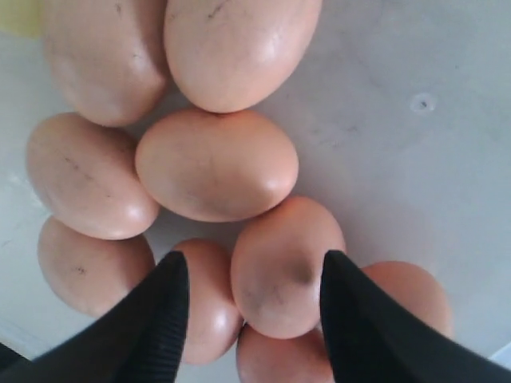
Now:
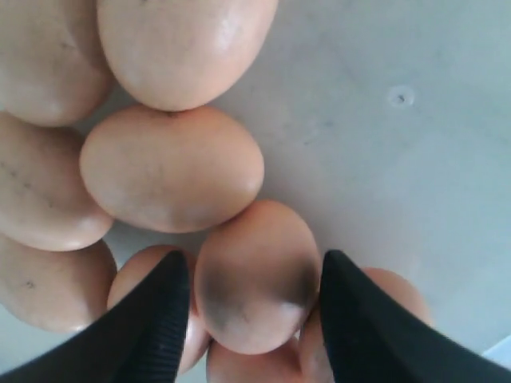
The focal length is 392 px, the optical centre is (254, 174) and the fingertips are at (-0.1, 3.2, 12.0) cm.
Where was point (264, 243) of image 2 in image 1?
[295, 235]
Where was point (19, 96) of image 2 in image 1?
[89, 98]
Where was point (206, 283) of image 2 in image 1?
[241, 271]
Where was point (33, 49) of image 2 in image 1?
[107, 58]
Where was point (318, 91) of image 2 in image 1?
[347, 97]
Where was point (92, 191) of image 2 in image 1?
[145, 184]
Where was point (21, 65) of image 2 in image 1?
[96, 71]
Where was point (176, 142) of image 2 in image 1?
[224, 139]
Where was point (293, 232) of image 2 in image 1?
[322, 225]
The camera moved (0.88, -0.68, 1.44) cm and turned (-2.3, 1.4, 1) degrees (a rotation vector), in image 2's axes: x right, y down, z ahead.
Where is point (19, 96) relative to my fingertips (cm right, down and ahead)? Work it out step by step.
In image 1: (89, 98)
Lens distortion: small
With the camera's turn undone = (89, 98) rotated by (2.3, -1.4, -1) degrees = (75, 84)
Parallax in x = 75 − 19 = 56 px
Pixels from centre = 75 − 254 = -179 px
Depth = (focal length × move right − pixels from centre × move ahead) ÷ parallax = (392 × 0.88 − (-179) × 1.44) ÷ 56 = (344.96 − (-257.76)) ÷ 56 = 602.72 ÷ 56 = 10.8 cm
Right of the camera = (x − centre x) × depth ÷ focal length = (19 − 254) × 10.8 ÷ 392 = -6.5 cm
Down from the camera = (y − centre y) × depth ÷ focal length = (96 − 174) × 10.8 ÷ 392 = -2.1 cm
From the fingertips = (right, down, depth) − fingertips = (-6.5, -2.1, 10.8) − (-0.1, 3.2, 12.0) = (-6.4, -5.3, -1.2) cm
Between the fingers? no
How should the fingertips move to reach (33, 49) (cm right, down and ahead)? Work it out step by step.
In image 1: (107, 58)
Lens distortion: small
With the camera's turn undone = (107, 58) rotated by (2.3, -1.4, -1) degrees = (92, 42)
Parallax in x = 92 − 33 = 59 px
Pixels from centre = 92 − 254 = -162 px
Depth = (focal length × move right − pixels from centre × move ahead) ÷ parallax = (392 × 0.88 − (-162) × 1.44) ÷ 59 = (344.96 − (-233.28)) ÷ 59 = 578.24 ÷ 59 = 9.8 cm
Right of the camera = (x − centre x) × depth ÷ focal length = (33 − 254) × 9.8 ÷ 392 = -5.5 cm
Down from the camera = (y − centre y) × depth ÷ focal length = (49 − 174) × 9.8 ÷ 392 = -3.1 cm
From the fingertips = (right, down, depth) − fingertips = (-5.5, -3.1, 9.8) − (-0.1, 3.2, 12.0) = (-5.4, -6.3, -2.2) cm
Between the fingers? no
